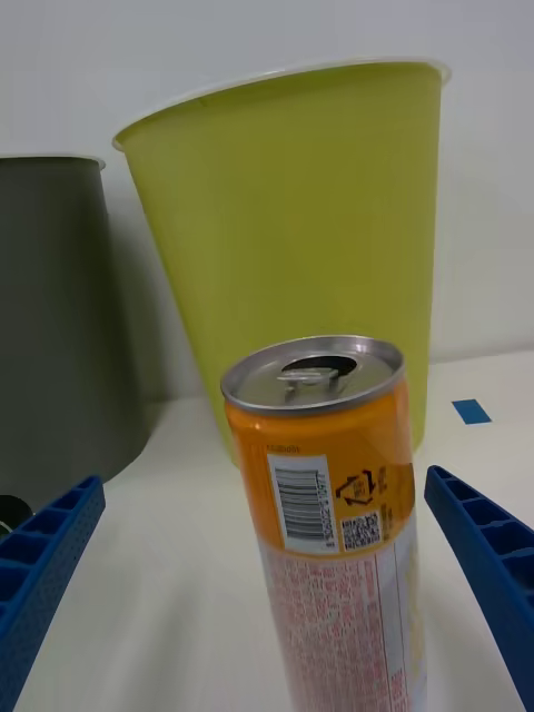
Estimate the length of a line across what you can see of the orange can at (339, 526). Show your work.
True size ~ 4.5 cm
Opposite edges: (256, 532), (414, 521)
Size in the image = sqrt((414 - 256)**2 + (532 - 521)**2) = 158 px
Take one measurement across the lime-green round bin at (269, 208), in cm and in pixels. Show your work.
True size ~ 16.5 cm
Opposite edges: (159, 248), (433, 252)
Size in the image = sqrt((433 - 159)**2 + (252 - 248)**2) = 274 px
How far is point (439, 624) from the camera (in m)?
0.185
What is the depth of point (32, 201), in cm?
25.6
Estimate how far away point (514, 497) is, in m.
0.247
